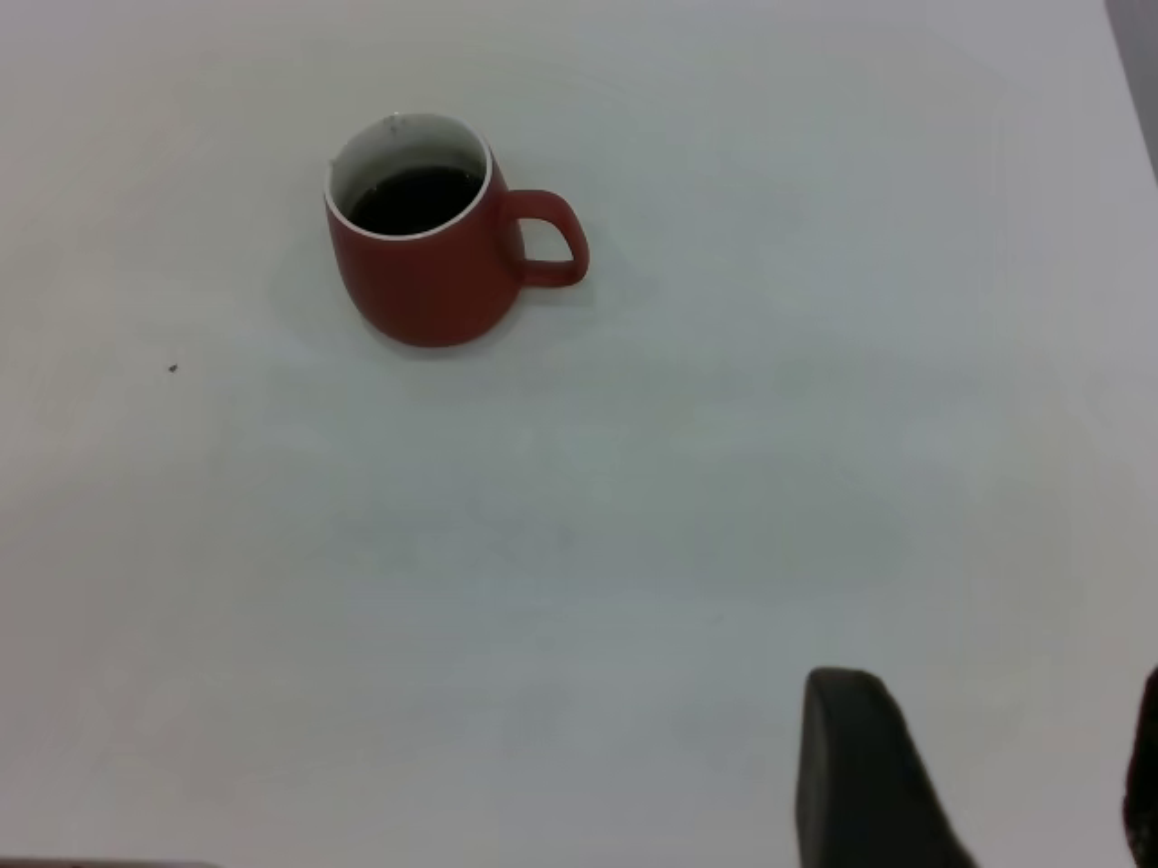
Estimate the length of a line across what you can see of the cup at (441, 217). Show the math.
True span ≈ 11.5 cm
Endpoints: (387, 118), (498, 321)
Span in pixels = √((498 - 387)² + (321 - 118)²) = 231 px
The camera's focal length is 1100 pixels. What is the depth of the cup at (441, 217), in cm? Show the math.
Depth = focal length × true span / span in pixels = 1100 × 11.5 / 231 = 54.8 cm
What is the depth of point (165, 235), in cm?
61.3
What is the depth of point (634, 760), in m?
0.463
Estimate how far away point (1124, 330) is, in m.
0.560
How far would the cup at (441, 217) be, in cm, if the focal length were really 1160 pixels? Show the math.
Depth = focal length × true span / span in pixels = 1160 × 11.5 / 231 = 57.7 cm
